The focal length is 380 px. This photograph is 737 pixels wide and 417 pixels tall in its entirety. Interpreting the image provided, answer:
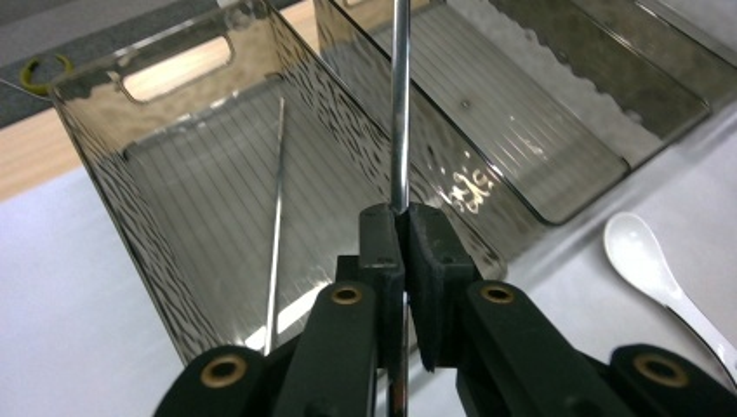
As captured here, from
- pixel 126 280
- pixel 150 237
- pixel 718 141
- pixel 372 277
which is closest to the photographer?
pixel 372 277

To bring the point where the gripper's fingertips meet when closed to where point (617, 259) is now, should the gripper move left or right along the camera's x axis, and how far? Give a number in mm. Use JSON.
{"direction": "right", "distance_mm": 169}

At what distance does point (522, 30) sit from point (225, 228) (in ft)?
0.986

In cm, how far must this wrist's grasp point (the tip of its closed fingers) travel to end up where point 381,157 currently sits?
14.0

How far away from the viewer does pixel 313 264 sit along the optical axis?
266 millimetres

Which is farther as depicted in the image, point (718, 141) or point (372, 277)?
point (718, 141)

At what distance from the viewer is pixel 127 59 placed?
253mm

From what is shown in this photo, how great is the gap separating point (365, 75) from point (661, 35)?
0.735ft

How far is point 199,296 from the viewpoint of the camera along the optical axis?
0.254 meters

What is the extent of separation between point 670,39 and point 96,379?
0.459 m

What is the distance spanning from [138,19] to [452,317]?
63.35 inches

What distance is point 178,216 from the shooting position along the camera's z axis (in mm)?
279

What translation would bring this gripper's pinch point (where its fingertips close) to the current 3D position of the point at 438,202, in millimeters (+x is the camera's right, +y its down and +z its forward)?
(45, -13, 178)

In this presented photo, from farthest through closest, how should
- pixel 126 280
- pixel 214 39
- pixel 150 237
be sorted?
1. pixel 214 39
2. pixel 126 280
3. pixel 150 237

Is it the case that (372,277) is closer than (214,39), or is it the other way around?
(372,277)

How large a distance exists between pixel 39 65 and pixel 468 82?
1461 millimetres

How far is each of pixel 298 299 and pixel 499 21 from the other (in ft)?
0.996

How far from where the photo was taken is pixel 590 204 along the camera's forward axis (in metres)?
0.211

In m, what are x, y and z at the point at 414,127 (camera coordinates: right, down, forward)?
(0.033, -0.058, 0.271)

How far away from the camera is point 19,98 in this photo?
3.711ft

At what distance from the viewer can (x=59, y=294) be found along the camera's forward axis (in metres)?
0.254

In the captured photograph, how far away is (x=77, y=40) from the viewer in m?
1.241

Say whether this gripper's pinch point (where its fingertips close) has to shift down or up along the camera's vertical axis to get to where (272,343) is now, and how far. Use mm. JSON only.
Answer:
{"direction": "down", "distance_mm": 79}

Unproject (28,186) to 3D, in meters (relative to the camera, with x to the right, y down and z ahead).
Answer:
(-0.276, -0.018, 0.304)

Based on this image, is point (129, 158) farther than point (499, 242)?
Yes

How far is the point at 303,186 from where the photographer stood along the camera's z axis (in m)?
0.292

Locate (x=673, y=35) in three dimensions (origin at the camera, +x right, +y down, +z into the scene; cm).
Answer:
(22.4, -12.8, 27.5)
